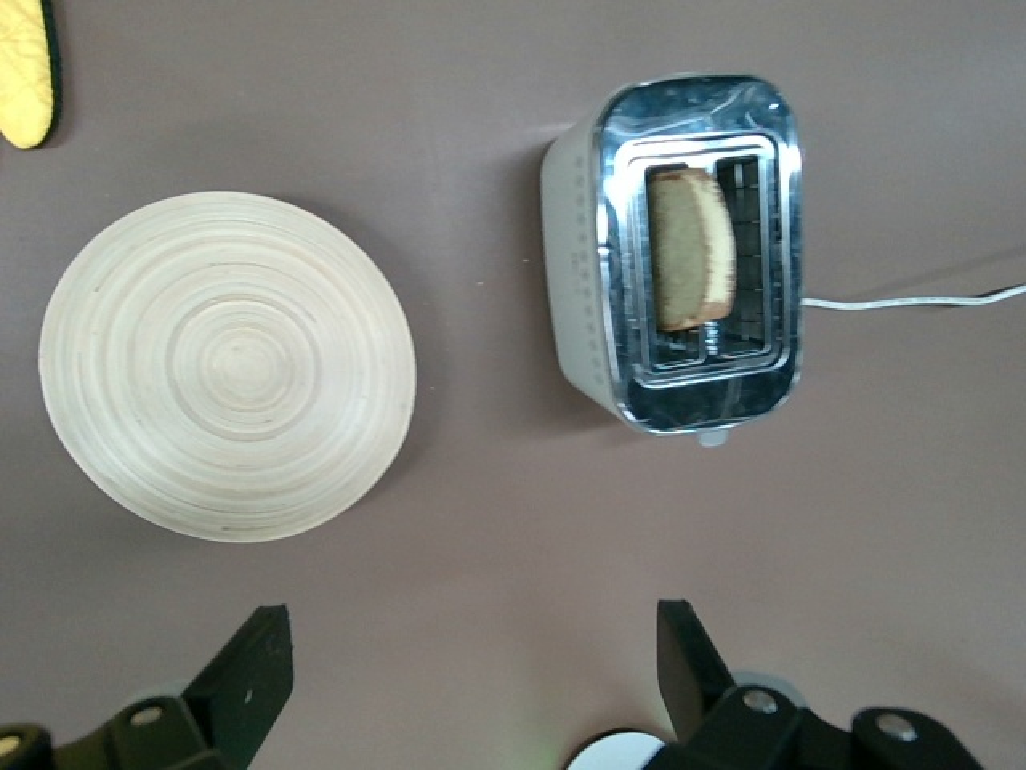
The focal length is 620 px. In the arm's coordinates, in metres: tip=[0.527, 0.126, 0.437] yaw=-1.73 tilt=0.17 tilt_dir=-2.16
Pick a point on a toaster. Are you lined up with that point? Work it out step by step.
Toaster: pixel (707, 377)
Spot straight below the gripper: (430, 366)
Gap right in the picture ≈ 0.195 m
Gap up in the picture ≈ 0.011 m
Picture right, in the arm's axes = (cos(yaw), sin(yaw)) = (cos(-1.73), sin(-1.73)) = (-0.159, -0.987)
Picture up, in the arm's axes = (-sin(yaw), cos(yaw)) = (0.987, -0.159)
Move = gap right × picture right + gap up × picture up = 0.195 × (-0.159, -0.987) + 0.011 × (0.987, -0.159) = (-0.020, -0.194) m
Goal = tip + move = (0.527, 0.126) + (-0.020, -0.194) = (0.507, -0.068) m
Length of the move = √((-0.020)² + (-0.194)²) = 0.195 m
Lined up (within 0.02 m)? 0.195 ≥ 0.02, so no
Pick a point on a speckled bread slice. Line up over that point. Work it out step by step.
Speckled bread slice: pixel (690, 217)
Spot straight below the gripper: (430, 366)
Gap right in the picture ≈ 0.164 m
Gap up in the picture ≈ 0.122 m
Picture right, in the arm's axes = (cos(yaw), sin(yaw)) = (cos(-1.73), sin(-1.73)) = (-0.159, -0.987)
Picture up, in the arm's axes = (-sin(yaw), cos(yaw)) = (0.987, -0.159)
Move = gap right × picture right + gap up × picture up = 0.164 × (-0.159, -0.987) + 0.122 × (0.987, -0.159) = (0.094, -0.181) m
Goal = tip + move = (0.527, 0.126) + (0.094, -0.181) = (0.621, -0.055) m
Length of the move = √(0.094² + (-0.181)²) = 0.204 m
Lined up to begin with (within 0.02 m)? 0.204 ≥ 0.02, so no
